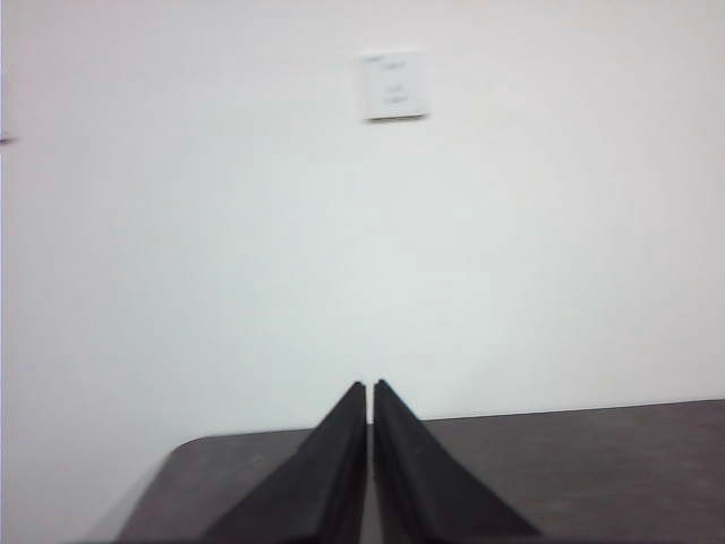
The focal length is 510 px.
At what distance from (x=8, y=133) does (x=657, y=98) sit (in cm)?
93.7

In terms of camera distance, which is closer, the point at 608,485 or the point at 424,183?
the point at 608,485

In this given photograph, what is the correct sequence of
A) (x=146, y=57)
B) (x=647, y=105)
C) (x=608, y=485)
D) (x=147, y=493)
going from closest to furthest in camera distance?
1. (x=608, y=485)
2. (x=147, y=493)
3. (x=146, y=57)
4. (x=647, y=105)

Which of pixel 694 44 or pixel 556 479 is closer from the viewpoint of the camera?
pixel 556 479

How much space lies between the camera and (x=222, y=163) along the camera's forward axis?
743 millimetres

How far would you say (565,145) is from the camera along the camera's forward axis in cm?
77.2

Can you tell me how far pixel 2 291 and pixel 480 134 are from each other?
0.730 metres

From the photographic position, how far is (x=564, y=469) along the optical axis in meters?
0.664

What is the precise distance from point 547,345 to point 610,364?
0.344 ft

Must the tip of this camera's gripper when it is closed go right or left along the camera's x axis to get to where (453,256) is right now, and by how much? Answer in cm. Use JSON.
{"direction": "right", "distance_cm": 12.4}

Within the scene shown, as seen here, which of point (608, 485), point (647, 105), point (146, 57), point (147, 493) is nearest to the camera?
point (608, 485)

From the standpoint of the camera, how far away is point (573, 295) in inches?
31.16

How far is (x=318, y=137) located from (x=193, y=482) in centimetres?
50.5

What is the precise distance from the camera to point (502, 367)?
0.796 meters

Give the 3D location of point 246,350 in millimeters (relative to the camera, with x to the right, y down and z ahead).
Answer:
(-186, 117, 770)

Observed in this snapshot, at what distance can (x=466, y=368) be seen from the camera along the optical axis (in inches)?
31.18

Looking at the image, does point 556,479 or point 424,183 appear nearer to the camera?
point 556,479

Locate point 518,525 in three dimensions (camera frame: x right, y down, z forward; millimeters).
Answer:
(20, 34, 70)

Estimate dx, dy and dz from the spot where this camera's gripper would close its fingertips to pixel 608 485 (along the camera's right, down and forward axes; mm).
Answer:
(288, 229, 505)

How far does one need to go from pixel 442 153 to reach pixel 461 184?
2.11 inches

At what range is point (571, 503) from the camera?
1.965ft

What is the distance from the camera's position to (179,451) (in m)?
0.763

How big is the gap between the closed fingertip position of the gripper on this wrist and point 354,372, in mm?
670

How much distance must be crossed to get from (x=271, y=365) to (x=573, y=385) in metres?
0.469

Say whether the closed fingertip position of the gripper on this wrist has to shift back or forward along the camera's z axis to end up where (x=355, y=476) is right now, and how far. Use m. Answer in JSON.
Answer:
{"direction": "back", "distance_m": 0.026}

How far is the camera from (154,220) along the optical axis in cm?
74.7

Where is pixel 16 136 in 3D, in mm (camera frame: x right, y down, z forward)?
(-493, -190, 718)
